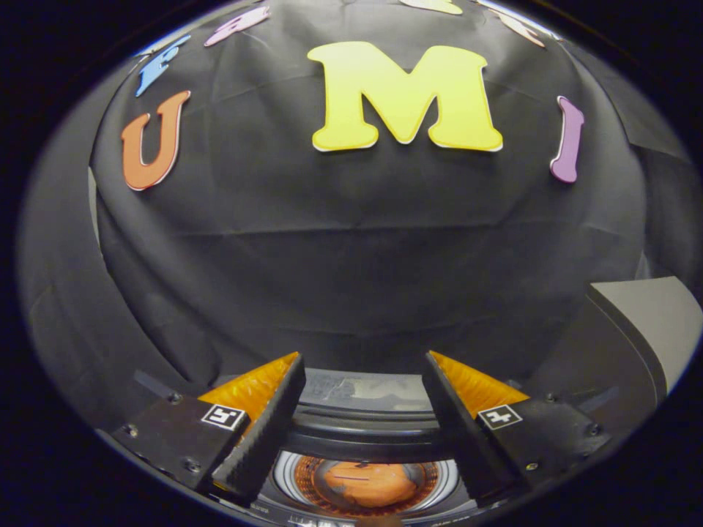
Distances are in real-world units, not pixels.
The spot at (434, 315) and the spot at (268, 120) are 67.7 cm apart.
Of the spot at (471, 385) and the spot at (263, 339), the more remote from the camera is the spot at (263, 339).
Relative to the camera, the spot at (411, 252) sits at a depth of 50.1 cm.
